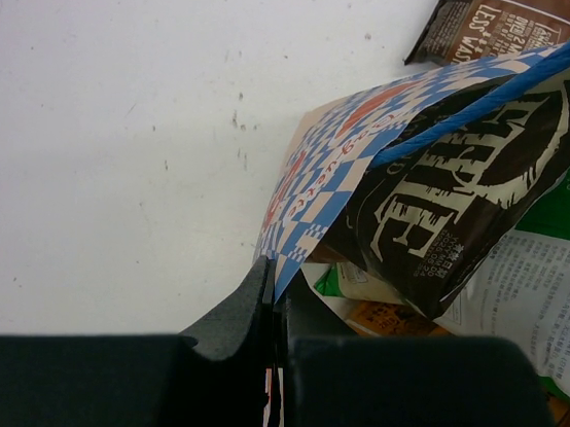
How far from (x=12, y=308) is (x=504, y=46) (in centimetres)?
58.3

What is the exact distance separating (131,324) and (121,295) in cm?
3.3

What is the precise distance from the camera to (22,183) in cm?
47.2

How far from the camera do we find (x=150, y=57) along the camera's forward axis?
0.48m

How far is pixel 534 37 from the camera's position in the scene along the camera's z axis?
1.220 ft

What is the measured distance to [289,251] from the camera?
0.12 metres

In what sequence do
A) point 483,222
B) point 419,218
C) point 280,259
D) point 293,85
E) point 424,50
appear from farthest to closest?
point 293,85 → point 424,50 → point 419,218 → point 483,222 → point 280,259

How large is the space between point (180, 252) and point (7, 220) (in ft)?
0.69

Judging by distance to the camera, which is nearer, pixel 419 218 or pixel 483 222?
pixel 483 222

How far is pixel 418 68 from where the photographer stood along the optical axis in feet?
1.48

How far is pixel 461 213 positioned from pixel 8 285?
0.48m

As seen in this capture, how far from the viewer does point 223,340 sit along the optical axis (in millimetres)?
73

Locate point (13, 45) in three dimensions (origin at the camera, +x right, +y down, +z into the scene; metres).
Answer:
(-0.337, -0.208, 0.505)

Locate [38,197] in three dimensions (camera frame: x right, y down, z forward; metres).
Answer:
(-0.283, -0.019, 0.467)

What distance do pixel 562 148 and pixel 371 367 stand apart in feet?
0.54

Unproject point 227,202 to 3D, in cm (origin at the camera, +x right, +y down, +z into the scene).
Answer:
(-6.3, -1.2, 44.5)

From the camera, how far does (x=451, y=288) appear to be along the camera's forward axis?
0.529 ft

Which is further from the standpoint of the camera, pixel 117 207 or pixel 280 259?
pixel 117 207

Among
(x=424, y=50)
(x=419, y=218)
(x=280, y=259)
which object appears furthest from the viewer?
(x=424, y=50)

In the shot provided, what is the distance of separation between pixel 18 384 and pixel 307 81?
46.0 centimetres

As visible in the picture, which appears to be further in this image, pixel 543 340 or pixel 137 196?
pixel 137 196

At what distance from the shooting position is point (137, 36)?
49.2cm

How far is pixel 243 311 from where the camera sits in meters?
0.09
